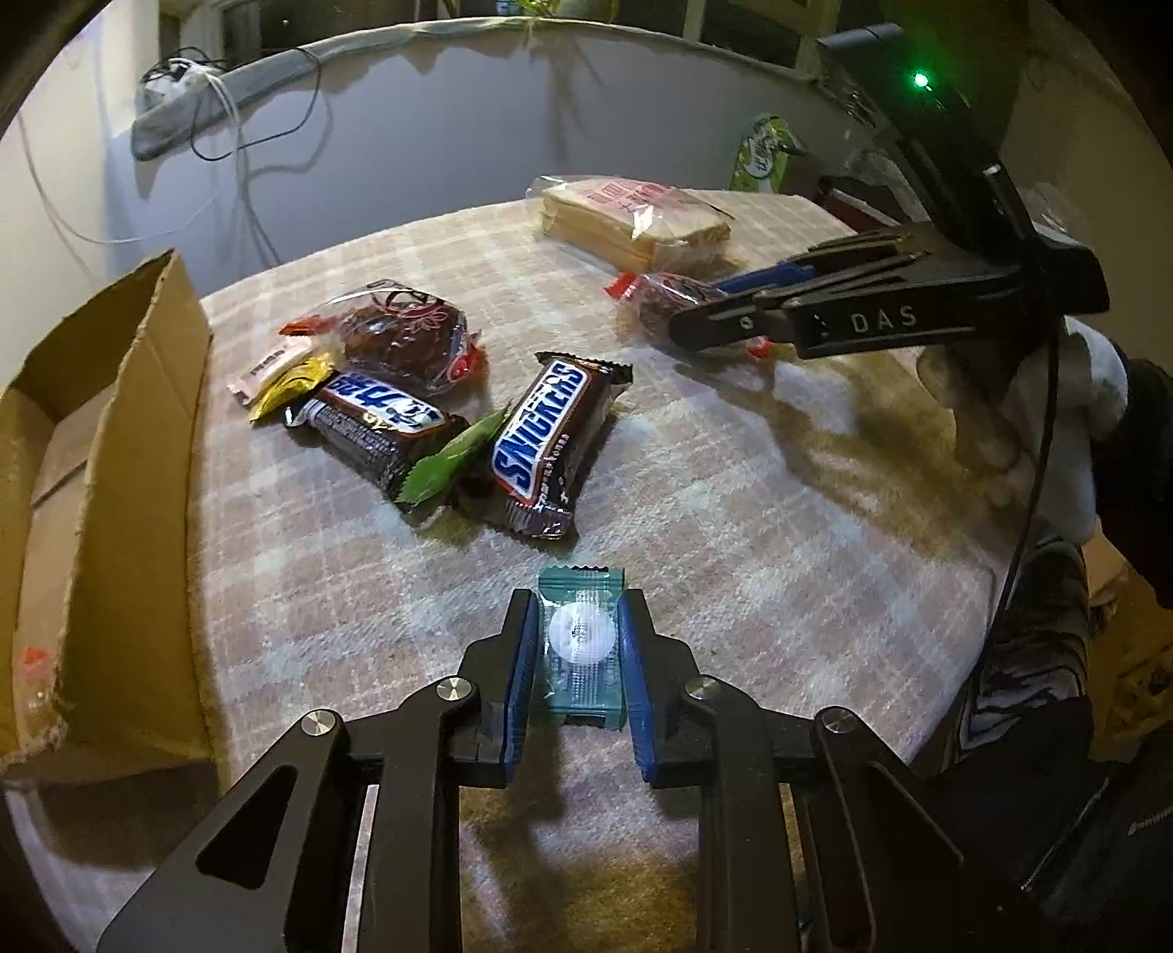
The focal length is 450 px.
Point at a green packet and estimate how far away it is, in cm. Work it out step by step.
Pixel: (433, 474)
Endpoints: (395, 500), (499, 430)
Apparent size = √((499 − 395)² + (500 − 430)²) = 125 px
True size ≈ 3.9 cm
Distance = focal length × true size ÷ apparent size = 450 × 3.9 ÷ 125 = 14.0 cm
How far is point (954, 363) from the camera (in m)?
0.125
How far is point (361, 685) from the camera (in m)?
0.109
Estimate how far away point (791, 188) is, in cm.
72.4
